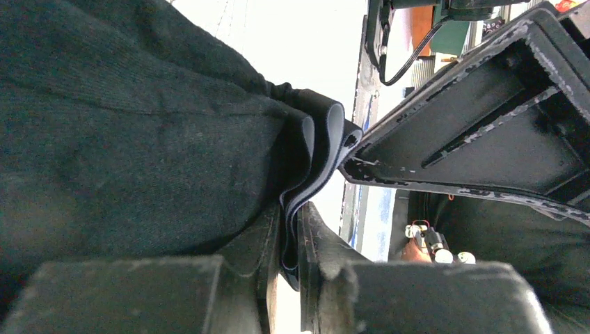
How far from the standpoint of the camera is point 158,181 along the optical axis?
75 millimetres

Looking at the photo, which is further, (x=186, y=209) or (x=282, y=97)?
(x=282, y=97)

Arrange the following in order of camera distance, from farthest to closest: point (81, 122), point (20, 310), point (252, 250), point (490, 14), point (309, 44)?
point (490, 14) → point (309, 44) → point (252, 250) → point (81, 122) → point (20, 310)

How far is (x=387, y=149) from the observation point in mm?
126

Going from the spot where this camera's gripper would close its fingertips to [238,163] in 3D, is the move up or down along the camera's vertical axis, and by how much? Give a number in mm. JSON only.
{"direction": "up", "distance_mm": 21}

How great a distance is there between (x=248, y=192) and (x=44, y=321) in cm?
8.0

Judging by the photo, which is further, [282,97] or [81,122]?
[282,97]

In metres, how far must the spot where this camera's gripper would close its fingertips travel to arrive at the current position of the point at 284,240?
0.031

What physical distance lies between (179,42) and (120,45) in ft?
0.058

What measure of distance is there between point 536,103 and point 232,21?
0.116 m

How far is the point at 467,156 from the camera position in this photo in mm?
118

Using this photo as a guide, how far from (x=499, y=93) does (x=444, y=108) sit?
0.062 feet

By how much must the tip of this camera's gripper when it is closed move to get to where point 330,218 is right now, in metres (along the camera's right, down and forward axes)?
(0.033, 0.026, 0.128)

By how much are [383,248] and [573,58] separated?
631mm

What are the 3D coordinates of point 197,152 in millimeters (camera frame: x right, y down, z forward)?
(-28, -5, 86)

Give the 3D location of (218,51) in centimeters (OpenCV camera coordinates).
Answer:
(-2.4, -3.6, 9.0)

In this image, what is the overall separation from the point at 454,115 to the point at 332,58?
0.471ft

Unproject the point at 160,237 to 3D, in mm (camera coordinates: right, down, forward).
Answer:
(-36, 18, 78)

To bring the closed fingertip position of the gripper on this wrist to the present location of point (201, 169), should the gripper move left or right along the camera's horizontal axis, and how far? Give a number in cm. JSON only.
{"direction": "left", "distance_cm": 2.6}

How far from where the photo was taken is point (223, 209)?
98 mm

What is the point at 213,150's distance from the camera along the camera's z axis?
0.298 ft

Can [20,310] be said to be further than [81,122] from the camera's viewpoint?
No

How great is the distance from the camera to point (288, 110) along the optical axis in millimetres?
119

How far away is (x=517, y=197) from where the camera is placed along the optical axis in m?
0.114

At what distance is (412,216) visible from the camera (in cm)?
90.3

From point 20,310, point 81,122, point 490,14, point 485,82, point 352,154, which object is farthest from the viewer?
point 490,14

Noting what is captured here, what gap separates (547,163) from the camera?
0.112m
